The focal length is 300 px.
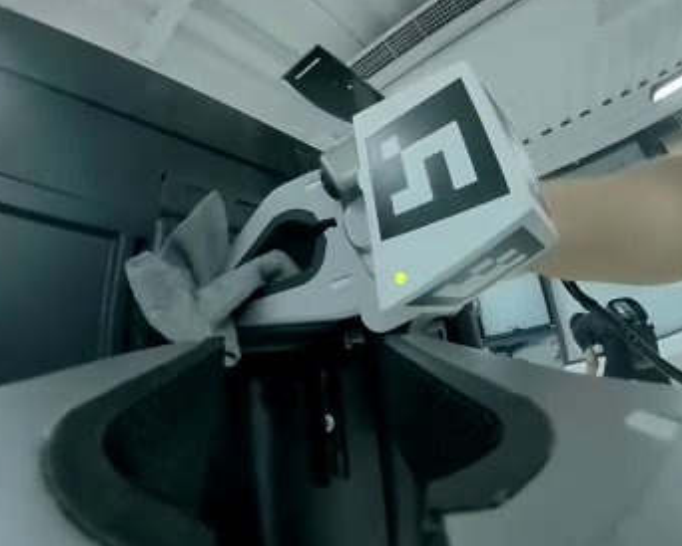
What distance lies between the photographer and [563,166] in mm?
3053

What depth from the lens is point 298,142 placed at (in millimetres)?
501

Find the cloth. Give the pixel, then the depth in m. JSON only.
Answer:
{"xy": [184, 273], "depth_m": 0.174}

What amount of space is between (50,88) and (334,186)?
1.073 ft

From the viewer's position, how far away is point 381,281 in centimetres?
11.8

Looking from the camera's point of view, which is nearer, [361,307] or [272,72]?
[361,307]

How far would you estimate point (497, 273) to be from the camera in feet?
0.423

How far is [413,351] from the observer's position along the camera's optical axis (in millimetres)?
89

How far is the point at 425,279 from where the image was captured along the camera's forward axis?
0.106 m

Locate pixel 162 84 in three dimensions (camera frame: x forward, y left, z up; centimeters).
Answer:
(30.5, 23.9, 24.3)

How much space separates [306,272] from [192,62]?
189.6 cm

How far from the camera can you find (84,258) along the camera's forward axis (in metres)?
0.204

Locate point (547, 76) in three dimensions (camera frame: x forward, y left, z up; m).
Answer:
(1.918, -1.778, 1.496)

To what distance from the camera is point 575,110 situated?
244.4cm

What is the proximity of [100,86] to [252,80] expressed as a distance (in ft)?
5.681

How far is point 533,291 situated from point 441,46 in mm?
3074

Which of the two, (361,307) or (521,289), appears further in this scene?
(521,289)

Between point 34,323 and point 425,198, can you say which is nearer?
point 425,198
